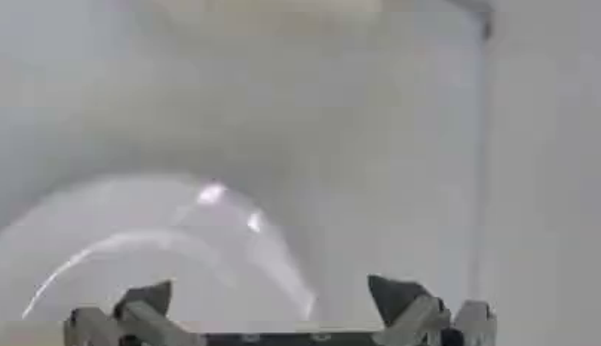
delta depth pixel column 499, row 222 vs pixel column 158, row 27, in mm?
123
Estimate how far from the lens the plate @ column 71, row 265 is. Give it in mm.
373
How far off is pixel column 192, row 189 from whoever took this picture, in mm?
420
Depth of pixel column 195, row 83 from the viewer, in mm?
440
Who's farther from the camera here, pixel column 435, row 271 or pixel column 125, row 256?
pixel column 435, row 271
How far does pixel column 325, row 204 lie from the point of view of this shot, in mm?
495
